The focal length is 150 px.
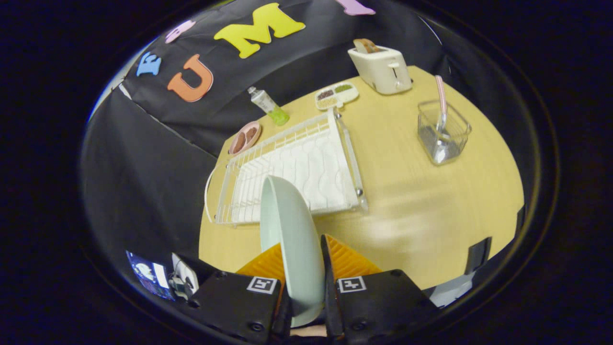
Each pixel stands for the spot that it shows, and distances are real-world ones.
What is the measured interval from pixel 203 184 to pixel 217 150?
301 millimetres

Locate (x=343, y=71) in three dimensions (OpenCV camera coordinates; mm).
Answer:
(149, -563, 536)

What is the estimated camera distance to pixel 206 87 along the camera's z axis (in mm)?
522

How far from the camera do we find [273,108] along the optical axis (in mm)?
483

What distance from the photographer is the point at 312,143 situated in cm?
41.3

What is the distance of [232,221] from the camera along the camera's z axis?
1.391 ft

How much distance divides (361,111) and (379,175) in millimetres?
241

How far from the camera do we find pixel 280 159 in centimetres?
44.1

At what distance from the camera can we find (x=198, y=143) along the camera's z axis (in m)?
0.807

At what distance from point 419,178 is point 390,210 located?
0.094 meters

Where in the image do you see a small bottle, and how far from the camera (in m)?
(268, 106), 0.471 m

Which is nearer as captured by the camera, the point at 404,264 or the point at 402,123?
the point at 404,264

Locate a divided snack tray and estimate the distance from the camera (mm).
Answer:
(336,95), 458 mm

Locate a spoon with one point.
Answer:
[443, 103]

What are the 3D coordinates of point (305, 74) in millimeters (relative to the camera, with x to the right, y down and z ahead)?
(-26, -545, 555)

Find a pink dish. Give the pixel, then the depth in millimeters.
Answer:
(245, 137), 657 millimeters

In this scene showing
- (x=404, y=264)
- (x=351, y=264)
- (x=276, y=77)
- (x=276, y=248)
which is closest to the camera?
(x=351, y=264)

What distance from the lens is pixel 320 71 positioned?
0.544 metres

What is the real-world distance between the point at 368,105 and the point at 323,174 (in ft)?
0.956

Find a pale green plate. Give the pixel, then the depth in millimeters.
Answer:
(292, 235), 95 millimeters

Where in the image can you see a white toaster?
(381, 67)

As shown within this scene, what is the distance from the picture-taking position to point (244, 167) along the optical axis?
1.687 feet

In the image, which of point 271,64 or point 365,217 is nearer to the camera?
point 365,217
